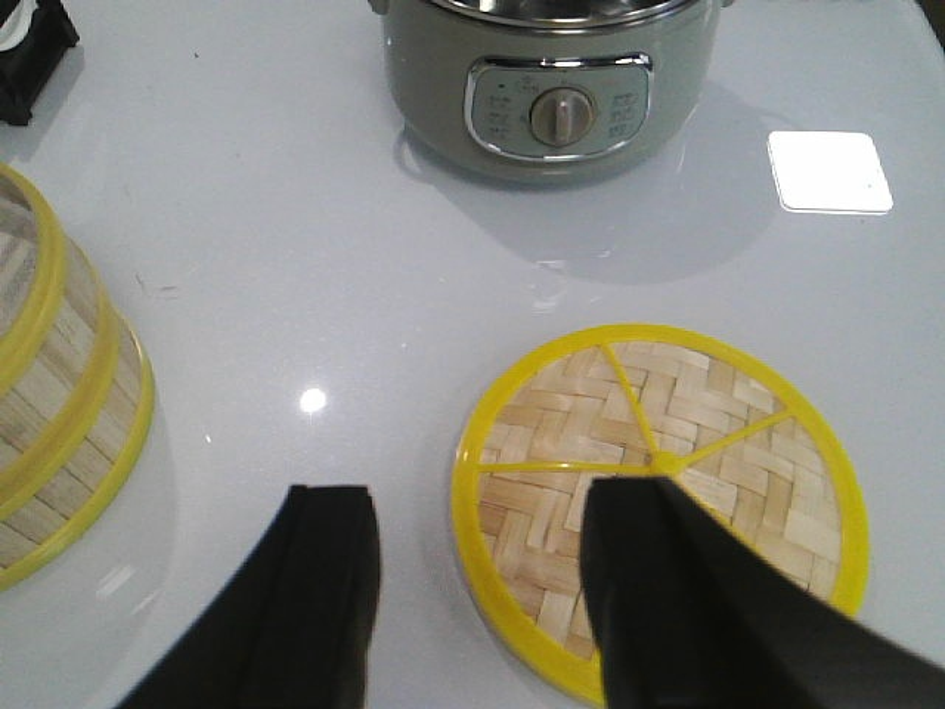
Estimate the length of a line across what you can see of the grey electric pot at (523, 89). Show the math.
Actual size ~ 22.1 cm
Opposite edges: (392, 91), (699, 91)
Size in pixels = 699 - 392 = 307 px
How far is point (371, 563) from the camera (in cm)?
10.6
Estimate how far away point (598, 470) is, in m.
0.389
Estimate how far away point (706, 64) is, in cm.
51.9
